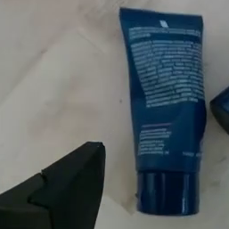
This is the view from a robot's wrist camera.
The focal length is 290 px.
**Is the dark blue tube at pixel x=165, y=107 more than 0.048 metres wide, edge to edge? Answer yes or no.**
No.

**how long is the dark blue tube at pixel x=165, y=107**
Roughly 0.094 metres.

